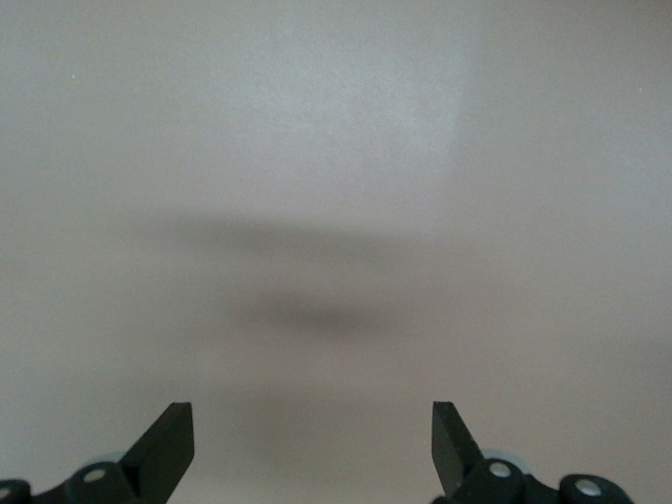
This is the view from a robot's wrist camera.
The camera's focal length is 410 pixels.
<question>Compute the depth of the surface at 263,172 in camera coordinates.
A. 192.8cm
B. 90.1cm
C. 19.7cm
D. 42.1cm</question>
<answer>D</answer>
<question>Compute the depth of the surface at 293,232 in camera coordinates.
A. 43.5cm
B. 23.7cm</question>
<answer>A</answer>
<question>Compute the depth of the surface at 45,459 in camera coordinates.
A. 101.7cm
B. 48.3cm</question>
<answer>B</answer>
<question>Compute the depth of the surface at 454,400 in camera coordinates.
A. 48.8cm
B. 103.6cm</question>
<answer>A</answer>
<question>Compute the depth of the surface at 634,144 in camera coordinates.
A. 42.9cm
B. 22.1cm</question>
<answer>A</answer>
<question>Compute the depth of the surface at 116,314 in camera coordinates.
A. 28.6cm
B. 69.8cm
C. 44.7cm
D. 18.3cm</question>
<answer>C</answer>
